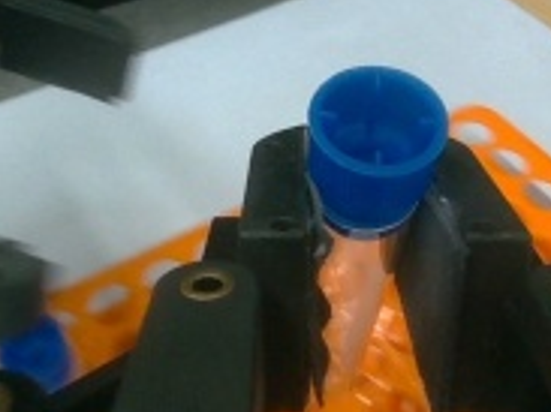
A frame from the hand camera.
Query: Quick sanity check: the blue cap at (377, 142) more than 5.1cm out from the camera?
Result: yes
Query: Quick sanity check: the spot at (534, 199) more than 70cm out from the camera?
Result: no
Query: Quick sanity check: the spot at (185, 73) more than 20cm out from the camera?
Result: yes
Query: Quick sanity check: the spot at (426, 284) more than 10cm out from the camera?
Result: no
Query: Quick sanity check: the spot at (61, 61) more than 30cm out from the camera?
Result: no
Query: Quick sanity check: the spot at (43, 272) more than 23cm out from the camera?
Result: no
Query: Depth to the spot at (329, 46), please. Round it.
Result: Around 43cm.
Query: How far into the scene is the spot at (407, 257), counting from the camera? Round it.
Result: About 9cm.
